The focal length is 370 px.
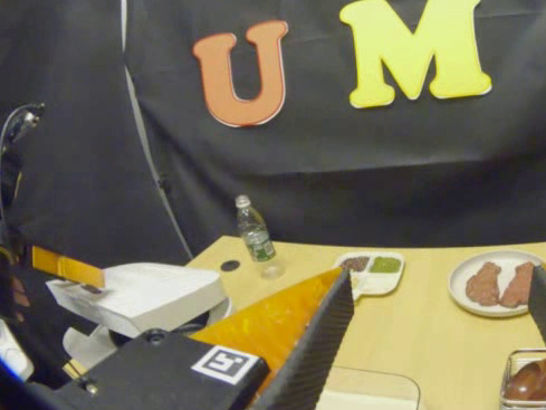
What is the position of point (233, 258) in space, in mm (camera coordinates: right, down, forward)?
(-116, 165, 985)

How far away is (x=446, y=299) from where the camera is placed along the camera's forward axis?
601 millimetres

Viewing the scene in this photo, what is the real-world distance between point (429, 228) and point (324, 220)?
0.297 meters

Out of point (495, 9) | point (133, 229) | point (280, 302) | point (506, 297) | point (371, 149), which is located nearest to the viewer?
point (280, 302)

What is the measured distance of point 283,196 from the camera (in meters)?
1.052

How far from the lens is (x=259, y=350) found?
4.08 inches

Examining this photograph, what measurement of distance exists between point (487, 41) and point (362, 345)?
0.787 metres

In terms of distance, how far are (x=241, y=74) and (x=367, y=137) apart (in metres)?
0.404

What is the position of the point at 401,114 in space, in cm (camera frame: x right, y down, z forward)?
(31.0, -25.1, 81.6)

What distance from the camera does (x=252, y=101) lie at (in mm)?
961

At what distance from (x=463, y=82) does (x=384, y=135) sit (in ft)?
0.826

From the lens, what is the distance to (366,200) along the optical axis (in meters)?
0.949

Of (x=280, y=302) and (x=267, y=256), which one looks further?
(x=267, y=256)

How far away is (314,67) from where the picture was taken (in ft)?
2.819

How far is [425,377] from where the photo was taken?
1.496 ft

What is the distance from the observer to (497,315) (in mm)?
493

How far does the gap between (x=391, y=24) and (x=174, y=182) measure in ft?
2.918

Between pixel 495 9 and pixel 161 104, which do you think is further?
pixel 161 104

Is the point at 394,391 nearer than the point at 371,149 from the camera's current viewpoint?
Yes

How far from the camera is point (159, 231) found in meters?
1.234

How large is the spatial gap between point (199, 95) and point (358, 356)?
86.1cm

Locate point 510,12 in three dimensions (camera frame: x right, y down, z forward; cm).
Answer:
(51.2, -50.1, 57.9)

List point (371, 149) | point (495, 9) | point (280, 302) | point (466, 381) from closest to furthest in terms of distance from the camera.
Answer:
point (280, 302)
point (466, 381)
point (495, 9)
point (371, 149)
